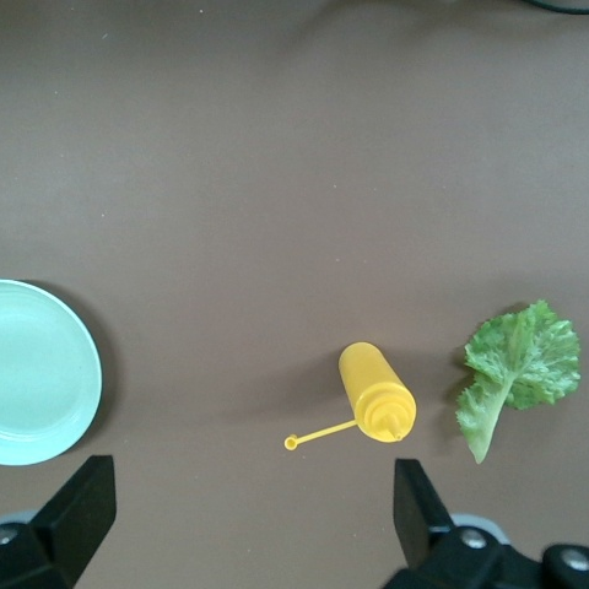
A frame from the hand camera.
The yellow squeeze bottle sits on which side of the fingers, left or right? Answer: right
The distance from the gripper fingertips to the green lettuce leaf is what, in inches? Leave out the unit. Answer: 16.1
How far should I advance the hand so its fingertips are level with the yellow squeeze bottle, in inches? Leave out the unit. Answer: 7.7
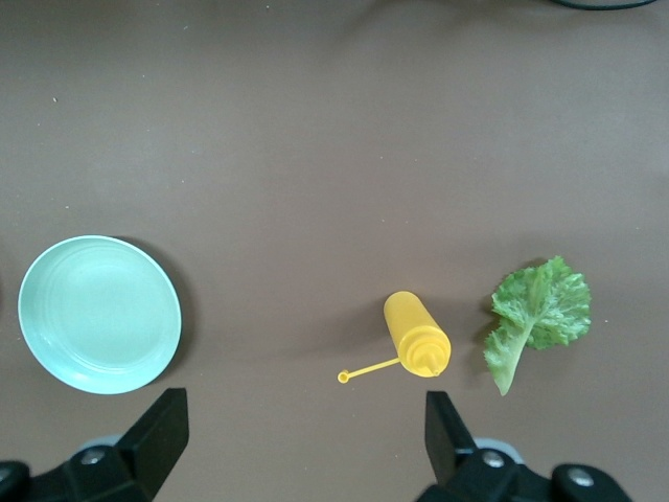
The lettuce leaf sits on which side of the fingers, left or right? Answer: right
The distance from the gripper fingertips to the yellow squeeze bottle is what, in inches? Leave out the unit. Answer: 8.5
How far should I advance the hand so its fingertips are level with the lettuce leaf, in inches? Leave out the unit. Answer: 12.3
